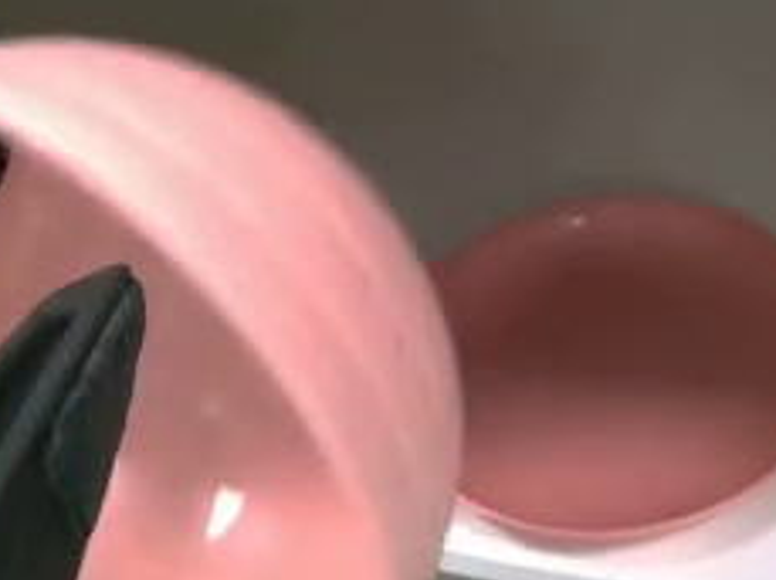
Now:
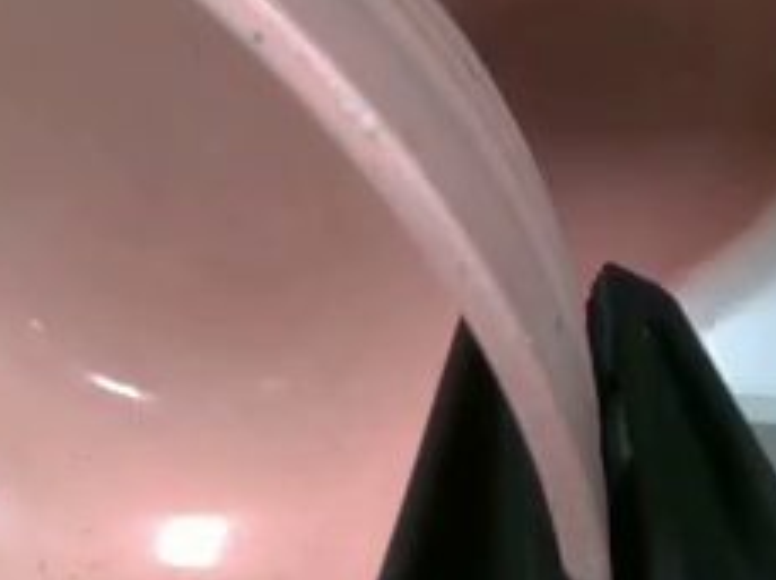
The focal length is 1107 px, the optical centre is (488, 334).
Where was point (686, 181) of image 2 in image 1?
[724, 432]
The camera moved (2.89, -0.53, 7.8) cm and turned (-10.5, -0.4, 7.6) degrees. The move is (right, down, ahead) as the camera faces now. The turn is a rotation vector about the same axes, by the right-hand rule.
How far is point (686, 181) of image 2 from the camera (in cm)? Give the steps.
Same point in image 1: (724, 432)
Lens distortion: small
Without the rotation = (724, 432) rotated by (10.5, 0.4, -7.6) degrees = (730, 196)
Parallax in x = 730 - 686 = 44 px
Pixels from centre = 730 - 488 = 242 px
Depth = (focal length × move right - pixels from centre × move ahead) / parallax = (1107 × 2.89 - 242 × 7.8) / 44 = (3199.23 - 1887.6) / 44 = 1311.63 / 44 = 29.8 cm
